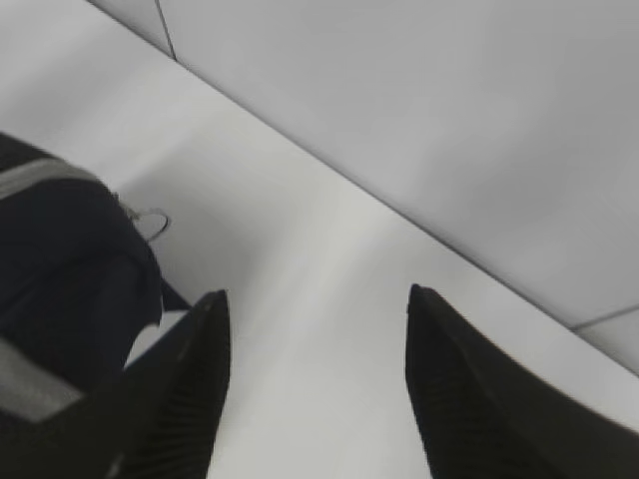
Between pixel [483, 66] and pixel [256, 123], what's closest to the camera? -> pixel [483, 66]
Can you see whether pixel [191, 38] or pixel [539, 143] is farther from the camera? -> pixel [191, 38]
Compute the depth difference, pixel [328, 44] minus pixel [527, 144]. Measure in centimeters. -> 4.0
Please estimate how far pixel [539, 143] lies from pixel [328, 44]. Measure in centimeters. -> 12.9
Work out how far pixel [440, 192] is from the camera's viewpoint. Measure in centimeters. -> 33.0
